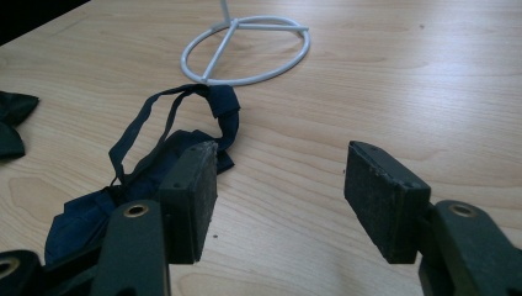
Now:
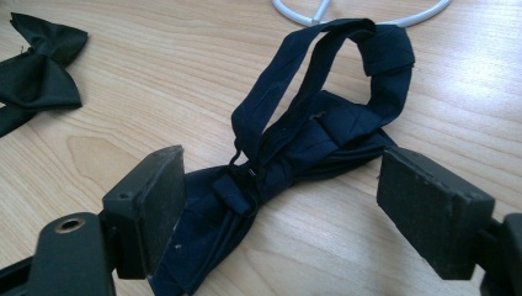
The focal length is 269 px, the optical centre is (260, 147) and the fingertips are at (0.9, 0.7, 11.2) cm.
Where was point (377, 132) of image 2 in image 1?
[221, 156]
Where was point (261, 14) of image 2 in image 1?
[172, 75]
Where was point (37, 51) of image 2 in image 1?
out of view
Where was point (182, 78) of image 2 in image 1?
[104, 128]
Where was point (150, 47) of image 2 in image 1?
[86, 106]
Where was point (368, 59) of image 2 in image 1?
[212, 107]
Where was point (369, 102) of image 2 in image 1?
[222, 136]
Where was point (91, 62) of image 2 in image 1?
[38, 120]
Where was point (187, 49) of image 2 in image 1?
[112, 106]
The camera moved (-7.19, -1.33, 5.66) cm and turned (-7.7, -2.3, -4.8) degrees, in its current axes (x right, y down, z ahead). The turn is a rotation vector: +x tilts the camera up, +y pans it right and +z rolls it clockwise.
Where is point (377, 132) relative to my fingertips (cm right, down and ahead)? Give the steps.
Match in image 1: (221, 156)
Lens distortion: small
Corrected for the turn = (221, 156) rotated by (7.7, 2.3, 4.8) degrees = (233, 117)
Disparity in x = 233 - 377 = -144 px
Pixels from centre = 233 - 260 = -27 px
Depth = (focal length × move right - pixels from centre × move ahead) / disparity = (269 × (-7.19) - (-27) × 5.66) / (-144) = (-1934.11 - (-152.82)) / (-144) = -1781.29 / (-144) = 12.4 cm
Right of the camera = (x - centre x) × depth / focal length = (377 - 260) × 12.4 / 269 = 5.4 cm
Down from the camera = (y - centre y) × depth / focal length = (132 - 147) × 12.4 / 269 = -0.7 cm
From the fingertips = (right, down, depth) - fingertips = (5.4, -0.7, 12.4) - (0.9, 0.7, 11.2) = (4.5, -1.4, 1.2) cm
Is that point where the fingertips would close? no
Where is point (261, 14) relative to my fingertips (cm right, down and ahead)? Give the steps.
Match in image 1: (172, 75)
Lens distortion: small
Corrected for the turn = (172, 75) rotated by (7.7, 2.3, 4.8) degrees = (188, 29)
Disparity in x = 188 - 261 = -73 px
Pixels from centre = 188 - 260 = -72 px
Depth = (focal length × move right - pixels from centre × move ahead) / disparity = (269 × (-7.19) - (-72) × 5.66) / (-73) = (-1934.11 - (-407.52)) / (-73) = -1526.59 / (-73) = 20.9 cm
Right of the camera = (x - centre x) × depth / focal length = (261 - 260) × 20.9 / 269 = 0.1 cm
Down from the camera = (y - centre y) × depth / focal length = (14 - 147) × 20.9 / 269 = -10.3 cm
From the fingertips = (right, down, depth) - fingertips = (0.1, -10.3, 20.9) - (0.9, 0.7, 11.2) = (-0.8, -11.0, 9.7) cm
Is that point where the fingertips would close? no
